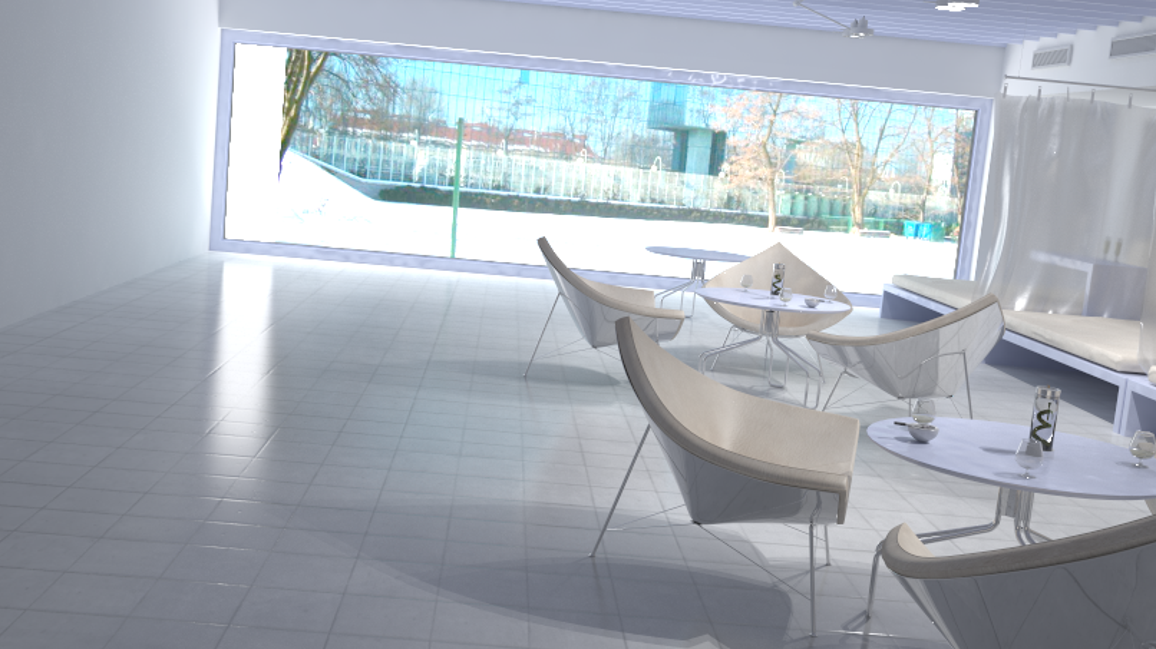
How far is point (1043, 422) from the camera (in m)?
3.40
